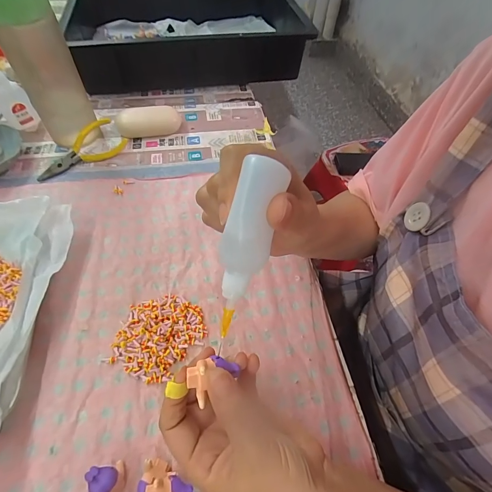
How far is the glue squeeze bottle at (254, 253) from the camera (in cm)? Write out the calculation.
Opposite edges: (272, 158), (218, 354)
True size across the view ≈ 11.5 cm
Size in pixels = √((272 - 218)² + (354 - 158)²) = 203 px
Focal length ≈ 300 px
Distance from the camera = focal length · true size / size in pixels = 300 · 11.5 / 203 = 17.0 cm
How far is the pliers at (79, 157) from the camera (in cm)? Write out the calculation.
Opposite edges: (37, 179), (127, 139)
True size across the view ≈ 14.0 cm
Size in pixels = √((127 - 37)² + (179 - 139)²) = 98 px
Distance from the camera = focal length · true size / size in pixels = 300 · 14.0 / 98 = 42.9 cm
